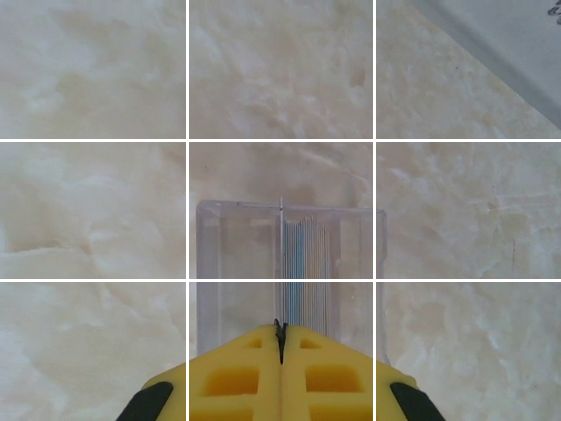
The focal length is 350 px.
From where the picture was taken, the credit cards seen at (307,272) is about 206 mm away.
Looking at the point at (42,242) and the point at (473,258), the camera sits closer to the point at (42,242).
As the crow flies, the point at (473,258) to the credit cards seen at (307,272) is 150 mm.
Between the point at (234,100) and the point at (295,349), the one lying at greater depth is the point at (234,100).
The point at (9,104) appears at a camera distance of 155 mm.
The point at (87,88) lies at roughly 168 mm from the camera.
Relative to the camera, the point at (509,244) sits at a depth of 288 mm.
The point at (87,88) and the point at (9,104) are 33 mm apart.
